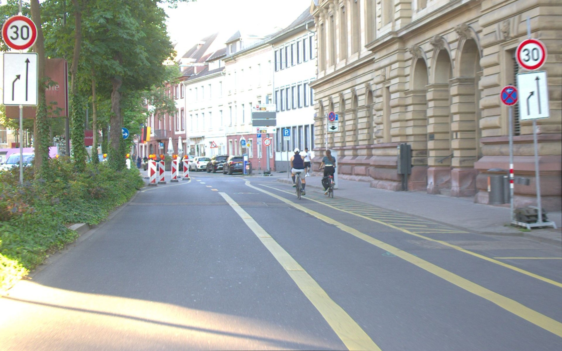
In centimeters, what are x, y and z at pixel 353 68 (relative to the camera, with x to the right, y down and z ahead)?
(382, -524, 5131)

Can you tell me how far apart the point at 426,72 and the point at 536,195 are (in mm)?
12548

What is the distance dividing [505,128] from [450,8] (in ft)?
19.2

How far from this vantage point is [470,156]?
30098mm

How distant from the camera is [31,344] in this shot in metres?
7.96

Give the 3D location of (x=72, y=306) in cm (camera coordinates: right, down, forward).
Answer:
(-201, 130, 975)

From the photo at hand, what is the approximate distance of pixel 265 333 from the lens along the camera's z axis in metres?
8.44

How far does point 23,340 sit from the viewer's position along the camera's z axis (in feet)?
26.6

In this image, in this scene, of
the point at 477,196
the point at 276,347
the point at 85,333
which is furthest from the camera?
the point at 477,196

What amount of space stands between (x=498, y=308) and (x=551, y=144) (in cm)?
1367

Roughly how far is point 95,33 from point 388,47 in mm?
16489

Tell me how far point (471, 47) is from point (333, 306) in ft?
69.1

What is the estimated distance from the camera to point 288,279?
11843 mm

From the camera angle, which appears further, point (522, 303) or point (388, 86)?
point (388, 86)

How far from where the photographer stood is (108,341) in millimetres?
8026

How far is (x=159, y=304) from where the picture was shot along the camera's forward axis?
1006 centimetres

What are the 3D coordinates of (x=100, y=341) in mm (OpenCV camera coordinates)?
(-1428, 1351, 8030)

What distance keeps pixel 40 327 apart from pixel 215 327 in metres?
1.52

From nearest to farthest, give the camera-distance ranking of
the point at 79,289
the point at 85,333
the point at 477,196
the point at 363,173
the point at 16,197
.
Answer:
the point at 85,333, the point at 79,289, the point at 16,197, the point at 477,196, the point at 363,173

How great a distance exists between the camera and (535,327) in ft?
29.2

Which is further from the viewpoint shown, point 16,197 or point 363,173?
point 363,173

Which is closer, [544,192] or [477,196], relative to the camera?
[544,192]

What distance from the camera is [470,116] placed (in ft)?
98.7
